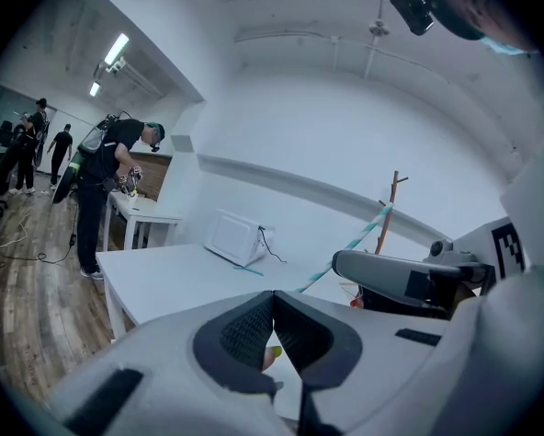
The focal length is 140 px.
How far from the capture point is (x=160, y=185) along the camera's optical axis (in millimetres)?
1839

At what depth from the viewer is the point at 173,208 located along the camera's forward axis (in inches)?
55.74

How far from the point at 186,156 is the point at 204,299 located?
1683 millimetres

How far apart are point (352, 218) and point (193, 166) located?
178.0 cm

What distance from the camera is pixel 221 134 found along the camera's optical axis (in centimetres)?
137.7

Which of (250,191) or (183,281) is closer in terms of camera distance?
(183,281)

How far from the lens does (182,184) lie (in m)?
1.410

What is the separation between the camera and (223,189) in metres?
1.451

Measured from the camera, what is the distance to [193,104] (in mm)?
1332

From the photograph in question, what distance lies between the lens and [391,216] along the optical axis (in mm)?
1037

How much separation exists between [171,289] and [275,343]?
0.340 metres

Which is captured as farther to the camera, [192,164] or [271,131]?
[192,164]

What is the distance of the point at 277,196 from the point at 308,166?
0.394 meters

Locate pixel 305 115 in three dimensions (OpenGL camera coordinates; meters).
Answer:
(0.330, 1.015, -1.182)

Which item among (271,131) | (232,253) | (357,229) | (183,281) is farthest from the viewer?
(271,131)

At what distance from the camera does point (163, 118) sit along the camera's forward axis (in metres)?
1.872

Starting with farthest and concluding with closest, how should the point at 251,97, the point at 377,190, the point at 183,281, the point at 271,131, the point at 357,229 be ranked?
the point at 251,97 > the point at 271,131 > the point at 357,229 > the point at 377,190 > the point at 183,281

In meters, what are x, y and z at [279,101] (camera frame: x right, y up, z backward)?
(0.087, 1.267, -1.263)

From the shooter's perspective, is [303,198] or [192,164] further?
[192,164]

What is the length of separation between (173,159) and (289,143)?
4.840ft

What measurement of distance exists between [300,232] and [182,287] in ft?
3.294

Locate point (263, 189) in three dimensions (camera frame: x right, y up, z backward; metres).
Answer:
(-0.085, 0.275, -1.338)

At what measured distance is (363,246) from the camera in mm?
1064
